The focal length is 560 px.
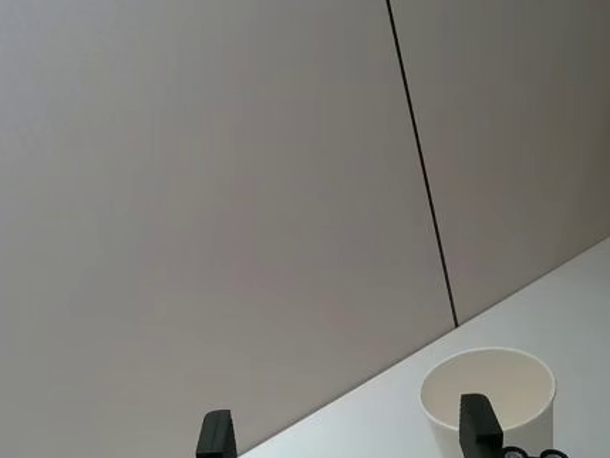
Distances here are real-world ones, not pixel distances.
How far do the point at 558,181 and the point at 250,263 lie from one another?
0.392 m

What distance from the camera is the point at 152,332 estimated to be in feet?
1.520

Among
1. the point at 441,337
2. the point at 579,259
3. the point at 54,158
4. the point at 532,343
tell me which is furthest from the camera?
the point at 579,259

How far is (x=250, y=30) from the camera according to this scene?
456mm

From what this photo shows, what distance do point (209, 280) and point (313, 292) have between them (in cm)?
10.2

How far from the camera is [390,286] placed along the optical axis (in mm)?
568

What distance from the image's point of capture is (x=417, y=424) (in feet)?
1.613

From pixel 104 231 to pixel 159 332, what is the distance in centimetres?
9.6

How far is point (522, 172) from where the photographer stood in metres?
0.625

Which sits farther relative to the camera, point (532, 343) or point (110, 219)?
point (532, 343)

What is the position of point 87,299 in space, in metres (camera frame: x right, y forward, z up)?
(-0.167, 0.435, -0.054)

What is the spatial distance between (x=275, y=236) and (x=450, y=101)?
0.746 feet

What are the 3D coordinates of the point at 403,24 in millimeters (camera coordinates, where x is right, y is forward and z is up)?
(92, 520, 190)

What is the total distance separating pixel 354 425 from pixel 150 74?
0.350m

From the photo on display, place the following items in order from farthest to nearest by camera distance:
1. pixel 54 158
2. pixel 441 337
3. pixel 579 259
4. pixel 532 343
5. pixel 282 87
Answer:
pixel 579 259
pixel 441 337
pixel 532 343
pixel 282 87
pixel 54 158

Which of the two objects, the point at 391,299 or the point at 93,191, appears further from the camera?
the point at 391,299

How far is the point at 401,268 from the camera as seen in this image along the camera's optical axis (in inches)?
22.47

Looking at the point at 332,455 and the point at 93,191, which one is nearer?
the point at 93,191

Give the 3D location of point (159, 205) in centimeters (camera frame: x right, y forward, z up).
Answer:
(-11.5, 44.8, 1.8)

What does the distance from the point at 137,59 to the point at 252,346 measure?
0.851 ft

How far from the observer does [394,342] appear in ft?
1.914

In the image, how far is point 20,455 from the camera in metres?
0.430

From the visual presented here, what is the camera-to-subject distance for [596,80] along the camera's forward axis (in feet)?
2.128
